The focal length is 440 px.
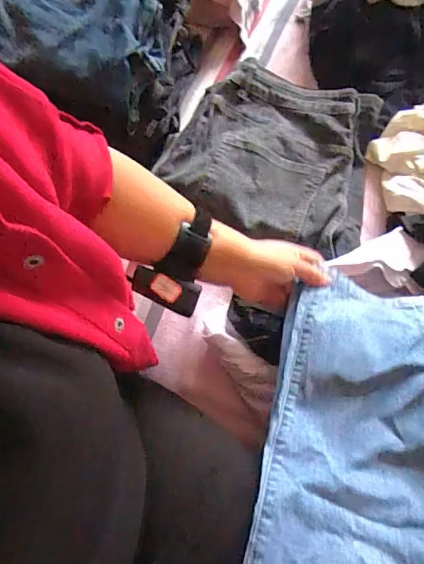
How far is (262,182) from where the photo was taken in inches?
24.22

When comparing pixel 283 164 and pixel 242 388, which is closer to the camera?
pixel 242 388

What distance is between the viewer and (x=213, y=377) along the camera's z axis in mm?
561

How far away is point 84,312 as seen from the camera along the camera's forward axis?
10.90 inches

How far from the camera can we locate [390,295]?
20.34 inches

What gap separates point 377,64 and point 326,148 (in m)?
0.18

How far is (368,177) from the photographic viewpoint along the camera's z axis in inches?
25.82

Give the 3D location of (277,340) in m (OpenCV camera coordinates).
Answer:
(0.079, 0.070, 0.521)

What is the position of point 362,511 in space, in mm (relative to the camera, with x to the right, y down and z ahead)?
(126, 193, 367)

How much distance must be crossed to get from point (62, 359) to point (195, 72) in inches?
23.02

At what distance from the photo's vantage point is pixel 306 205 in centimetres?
61.2

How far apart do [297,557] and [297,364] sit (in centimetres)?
16.9

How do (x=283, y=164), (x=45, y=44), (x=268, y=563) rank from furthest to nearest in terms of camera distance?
(x=283, y=164), (x=45, y=44), (x=268, y=563)

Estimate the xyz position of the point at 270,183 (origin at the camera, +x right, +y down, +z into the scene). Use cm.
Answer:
(8.3, -14.0, 61.9)

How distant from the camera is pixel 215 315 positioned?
58.7 cm

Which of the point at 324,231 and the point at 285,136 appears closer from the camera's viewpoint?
the point at 324,231

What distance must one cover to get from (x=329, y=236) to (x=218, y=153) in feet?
0.65

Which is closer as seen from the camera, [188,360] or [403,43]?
[188,360]

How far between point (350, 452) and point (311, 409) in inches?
1.98

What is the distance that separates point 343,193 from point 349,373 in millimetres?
300

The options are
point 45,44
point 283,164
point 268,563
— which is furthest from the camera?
point 283,164

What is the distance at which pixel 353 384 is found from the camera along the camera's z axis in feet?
1.39

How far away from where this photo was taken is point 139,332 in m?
0.35
